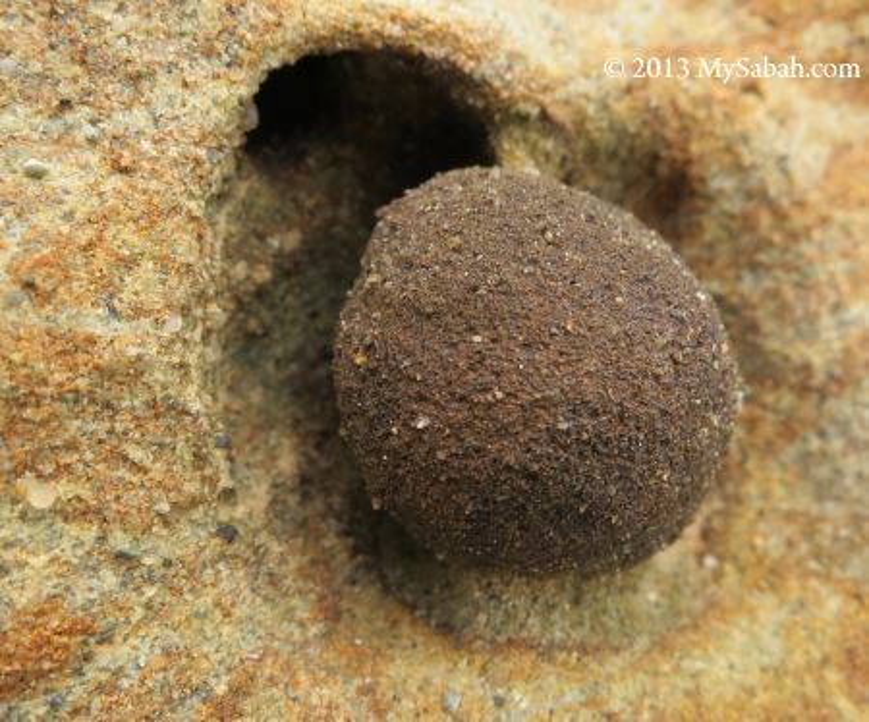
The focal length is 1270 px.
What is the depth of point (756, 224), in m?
0.147
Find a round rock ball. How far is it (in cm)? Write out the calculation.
Location: (532, 377)
Opposite edges: (385, 211), (674, 535)
Size in the image = sqrt((674 - 385)^2 + (535 - 211)^2) = 434 px
True size: about 4.0 cm
Depth = focal length * true size / size in the image = 1270 * 4.0 / 434 = 11.7 cm
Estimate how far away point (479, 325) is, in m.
0.115
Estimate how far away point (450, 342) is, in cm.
11.5
